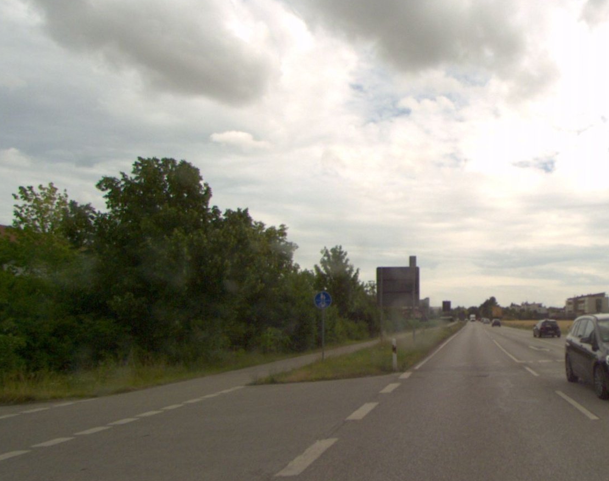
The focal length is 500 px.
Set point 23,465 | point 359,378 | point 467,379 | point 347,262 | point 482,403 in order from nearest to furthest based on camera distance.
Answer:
point 23,465 < point 482,403 < point 467,379 < point 359,378 < point 347,262

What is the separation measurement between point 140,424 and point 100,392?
459 centimetres

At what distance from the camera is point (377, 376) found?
48.2 ft

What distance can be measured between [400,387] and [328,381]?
2401 millimetres

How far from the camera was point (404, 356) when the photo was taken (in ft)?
63.9

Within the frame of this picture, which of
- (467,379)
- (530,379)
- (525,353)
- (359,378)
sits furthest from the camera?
(525,353)

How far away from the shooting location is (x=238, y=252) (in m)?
22.9

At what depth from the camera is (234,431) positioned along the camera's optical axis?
834cm

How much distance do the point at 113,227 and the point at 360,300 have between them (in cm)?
2800

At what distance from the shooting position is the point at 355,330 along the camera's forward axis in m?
41.8

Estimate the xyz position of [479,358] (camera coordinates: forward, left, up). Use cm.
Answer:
(1935, -714, -475)

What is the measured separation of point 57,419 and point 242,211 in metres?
14.5

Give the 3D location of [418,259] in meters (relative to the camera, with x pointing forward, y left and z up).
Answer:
(29.92, -6.85, -1.04)

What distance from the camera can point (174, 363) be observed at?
21.1m

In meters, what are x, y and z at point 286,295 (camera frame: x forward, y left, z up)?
(29.96, 0.75, -3.13)

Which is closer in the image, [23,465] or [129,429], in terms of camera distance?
[23,465]

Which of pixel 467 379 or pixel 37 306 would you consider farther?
pixel 37 306

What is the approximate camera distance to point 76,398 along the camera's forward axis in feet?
43.8

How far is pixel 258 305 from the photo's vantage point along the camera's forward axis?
29.9m

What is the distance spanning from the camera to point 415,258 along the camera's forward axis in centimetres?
2993

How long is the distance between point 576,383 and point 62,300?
18334 millimetres

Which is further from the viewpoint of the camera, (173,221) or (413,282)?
(413,282)

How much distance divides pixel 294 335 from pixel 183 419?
18634 mm
